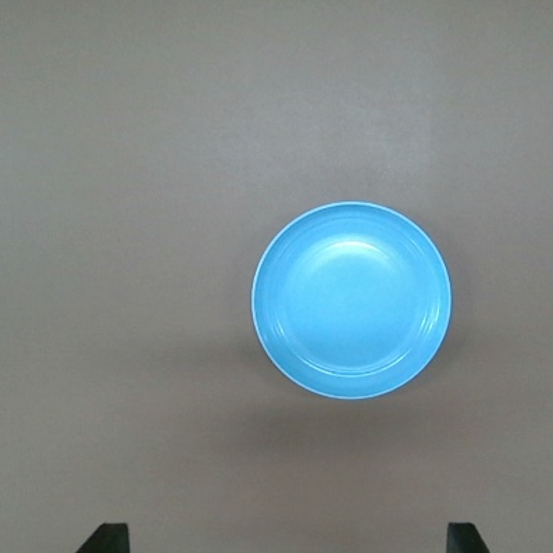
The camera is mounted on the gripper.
[request] Planning a pinch grasp on the blue plate: how wide is it? [centimetres] Reply in plain English.
[reply] My estimate is 19.7cm.
